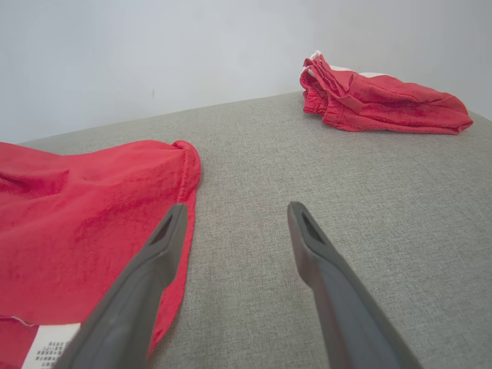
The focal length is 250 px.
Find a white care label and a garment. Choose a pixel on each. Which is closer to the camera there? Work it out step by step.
White care label: pixel (53, 337), depth ~ 14.2 cm
Garment: pixel (363, 101), depth ~ 26.9 cm
Comparison: 14.2 < 26.9
Closer: white care label
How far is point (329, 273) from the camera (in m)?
0.08
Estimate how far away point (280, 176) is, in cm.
23.6
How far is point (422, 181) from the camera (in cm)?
21.4
